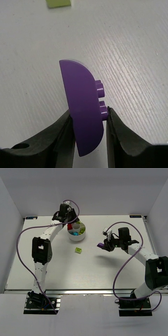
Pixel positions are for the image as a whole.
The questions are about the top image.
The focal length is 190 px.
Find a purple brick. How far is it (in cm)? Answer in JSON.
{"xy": [82, 100], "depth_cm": 11.7}
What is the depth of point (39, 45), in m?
0.27
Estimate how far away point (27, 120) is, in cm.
25.4
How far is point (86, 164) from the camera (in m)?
0.25
